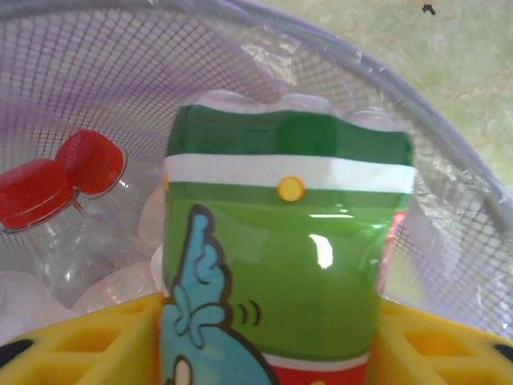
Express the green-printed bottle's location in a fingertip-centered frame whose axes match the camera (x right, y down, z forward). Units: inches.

(0.2, -1.1, -1.5)

